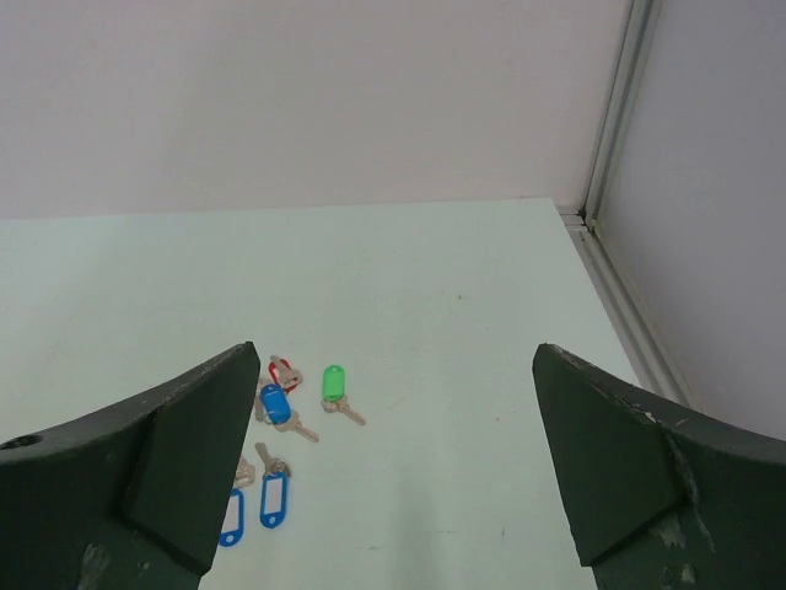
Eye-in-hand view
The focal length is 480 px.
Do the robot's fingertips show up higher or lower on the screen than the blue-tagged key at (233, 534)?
higher
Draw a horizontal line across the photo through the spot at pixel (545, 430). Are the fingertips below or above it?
above
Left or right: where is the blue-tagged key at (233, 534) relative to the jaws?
left
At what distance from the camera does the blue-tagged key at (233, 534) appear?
0.391m
